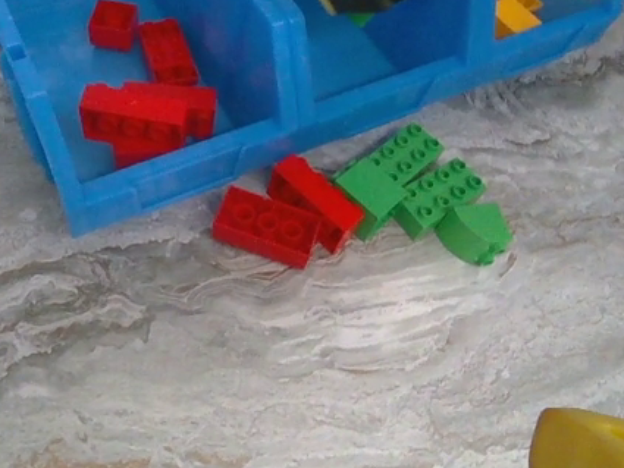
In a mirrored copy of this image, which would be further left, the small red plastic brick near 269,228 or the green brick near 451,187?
the green brick
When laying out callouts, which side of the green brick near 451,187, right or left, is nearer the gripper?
left
